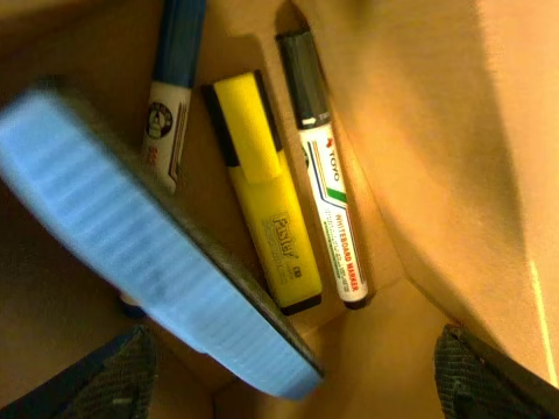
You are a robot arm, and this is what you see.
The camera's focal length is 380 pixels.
In this image, the yellow highlighter located at column 235, row 98 sits on the gripper's left.
Relative to the camera, the yellow highlighter located at column 235, row 98 sits at a depth of 15 cm.
Judging by the wrist camera, the tool tip reaches alignment with the yellow highlighter located at column 235, row 98 by moving up.
